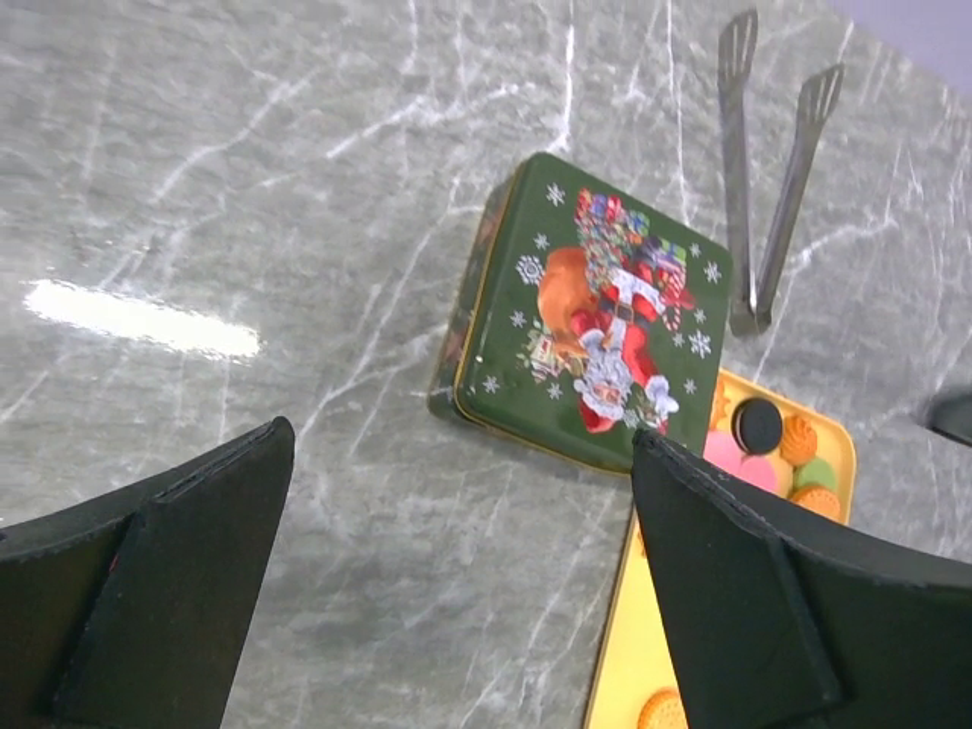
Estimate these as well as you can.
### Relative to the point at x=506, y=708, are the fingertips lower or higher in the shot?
higher

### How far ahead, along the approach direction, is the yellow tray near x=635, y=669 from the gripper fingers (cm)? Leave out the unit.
2.3

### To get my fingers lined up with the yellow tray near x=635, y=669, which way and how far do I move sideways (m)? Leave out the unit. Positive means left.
-0.114

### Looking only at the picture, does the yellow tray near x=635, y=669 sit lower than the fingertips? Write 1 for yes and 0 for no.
1

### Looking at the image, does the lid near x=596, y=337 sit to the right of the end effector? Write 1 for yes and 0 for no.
1

